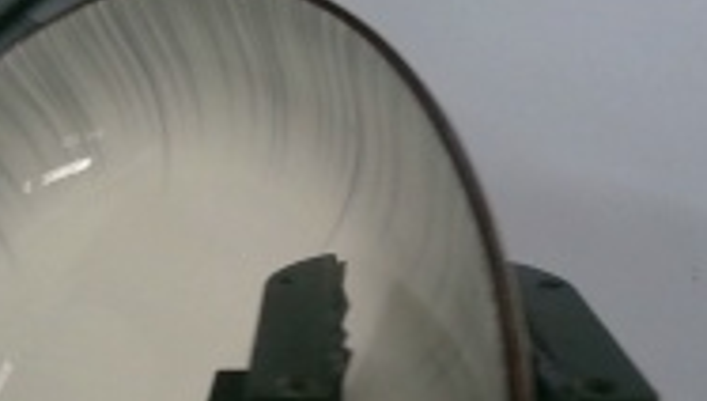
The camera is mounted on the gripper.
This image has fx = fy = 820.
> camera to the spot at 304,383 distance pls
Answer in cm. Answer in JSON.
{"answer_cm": 7.6}
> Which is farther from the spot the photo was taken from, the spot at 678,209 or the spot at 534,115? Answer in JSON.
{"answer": "spot at 534,115"}
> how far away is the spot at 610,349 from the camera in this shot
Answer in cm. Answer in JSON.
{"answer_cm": 8.1}
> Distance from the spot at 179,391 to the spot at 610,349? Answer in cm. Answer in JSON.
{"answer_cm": 11.2}
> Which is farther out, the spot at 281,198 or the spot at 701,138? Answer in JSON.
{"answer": "spot at 701,138"}
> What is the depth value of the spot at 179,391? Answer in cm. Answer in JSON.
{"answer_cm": 17.1}
